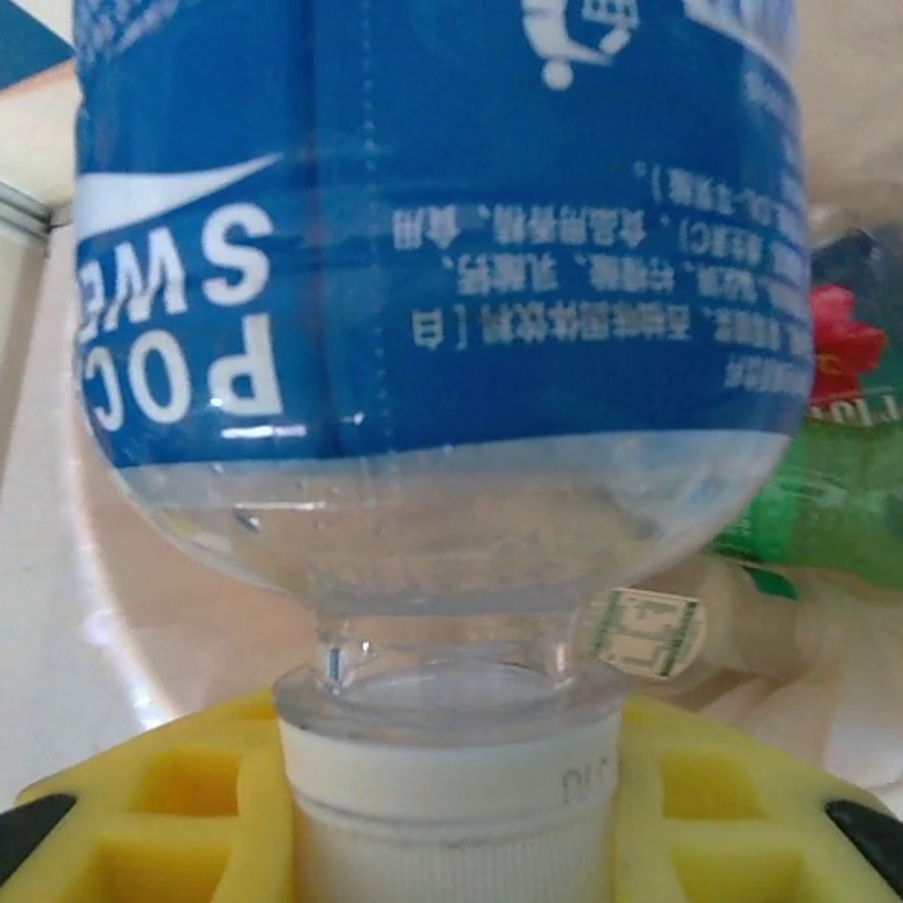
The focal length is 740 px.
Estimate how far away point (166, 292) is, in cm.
6.5
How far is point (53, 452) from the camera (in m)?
0.690
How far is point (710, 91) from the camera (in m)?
0.068
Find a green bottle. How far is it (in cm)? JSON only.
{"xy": [879, 506], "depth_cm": 26.0}
